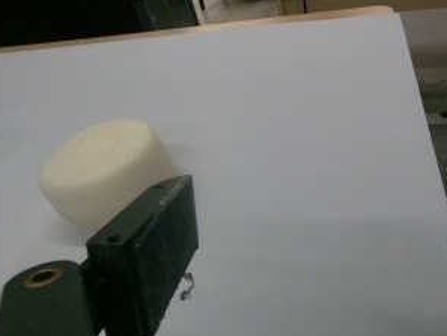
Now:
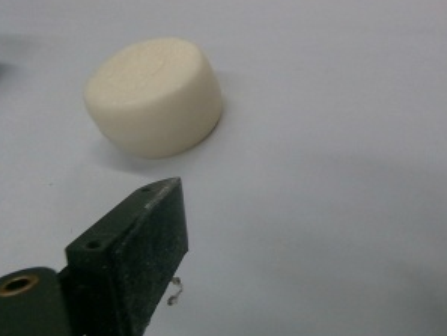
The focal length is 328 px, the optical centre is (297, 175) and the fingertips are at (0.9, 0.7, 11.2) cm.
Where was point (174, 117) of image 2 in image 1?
[126, 188]
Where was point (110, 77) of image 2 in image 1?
[65, 159]
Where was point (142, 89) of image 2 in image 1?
[95, 166]
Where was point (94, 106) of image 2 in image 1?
[48, 186]
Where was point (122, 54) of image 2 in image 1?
[77, 138]
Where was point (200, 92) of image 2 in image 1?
[152, 163]
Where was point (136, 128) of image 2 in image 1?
[89, 202]
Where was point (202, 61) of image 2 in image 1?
[152, 136]
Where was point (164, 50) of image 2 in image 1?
[117, 130]
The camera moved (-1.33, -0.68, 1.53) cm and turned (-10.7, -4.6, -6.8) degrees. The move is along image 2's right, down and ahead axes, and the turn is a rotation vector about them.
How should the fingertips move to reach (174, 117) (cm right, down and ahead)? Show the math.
Same point in image 1: (126, 188)
Lens distortion: small
Corrected for the turn = (126, 188) rotated by (10.7, 4.6, 6.8) degrees = (159, 109)
Shift in x = 159 - 174 = -15 px
Pixels from centre = 159 - 297 = -138 px
Depth = (focal length · move right - pixels from centre · move ahead) / shift = (328 · (-1.33) - (-138) · 1.53) / (-15) = (-436.24 - (-211.14)) / (-15) = -225.1 / (-15) = 15.0 cm
Right of the camera = (x - centre x) · depth / focal length = (174 - 297) · 15.0 / 328 = -5.6 cm
Down from the camera = (y - centre y) · depth / focal length = (117 - 175) · 15.0 / 328 = -2.7 cm
From the fingertips = (right, down, depth) - fingertips = (-5.6, -2.7, 15.0) - (0.9, 0.7, 11.2) = (-6.5, -3.4, 3.8) cm
Between the fingers? no
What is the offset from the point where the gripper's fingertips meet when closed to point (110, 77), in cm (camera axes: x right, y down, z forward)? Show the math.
Same point in image 1: (65, 159)
Lens distortion: small
Corrected for the turn = (65, 159) rotated by (10.7, 4.6, 6.8) degrees = (102, 73)
Shift in x = 102 - 110 = -8 px, too small to triangulate
Depth by eye ≈ 16.0 cm
Right of the camera = (x - centre x) · depth / focal length = (110 - 297) · 16.0 / 328 = -9.1 cm
Down from the camera = (y - centre y) · depth / focal length = (77 - 175) · 16.0 / 328 = -4.8 cm
From the fingertips = (right, down, depth) - fingertips = (-9.1, -4.8, 16.0) - (0.9, 0.7, 11.2) = (-10.0, -5.5, 4.8) cm
Between the fingers? no
